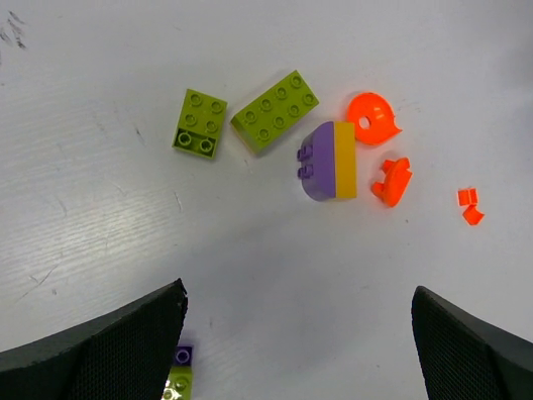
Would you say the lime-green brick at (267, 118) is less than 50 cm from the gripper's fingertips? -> Yes
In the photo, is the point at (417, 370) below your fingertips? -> Yes
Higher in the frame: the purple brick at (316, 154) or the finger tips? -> The purple brick at (316, 154)
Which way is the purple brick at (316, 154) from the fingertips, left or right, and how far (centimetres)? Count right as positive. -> +0.7
